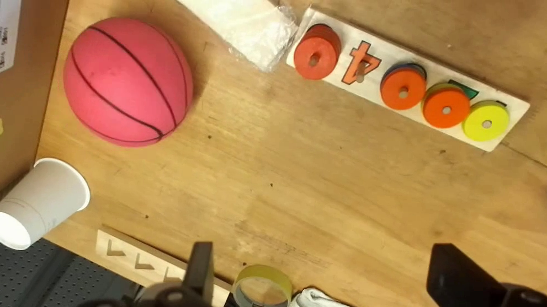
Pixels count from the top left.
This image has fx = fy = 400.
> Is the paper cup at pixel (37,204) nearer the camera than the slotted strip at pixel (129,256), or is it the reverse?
The paper cup.
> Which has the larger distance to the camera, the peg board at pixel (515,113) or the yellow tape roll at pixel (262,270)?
The yellow tape roll.
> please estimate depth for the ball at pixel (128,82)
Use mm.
Approx. 366 mm.
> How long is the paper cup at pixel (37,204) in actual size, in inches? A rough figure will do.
Approx. 5 in.
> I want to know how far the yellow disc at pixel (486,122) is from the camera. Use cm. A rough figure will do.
Approx. 36 cm.
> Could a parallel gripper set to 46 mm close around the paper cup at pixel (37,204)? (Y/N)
N.
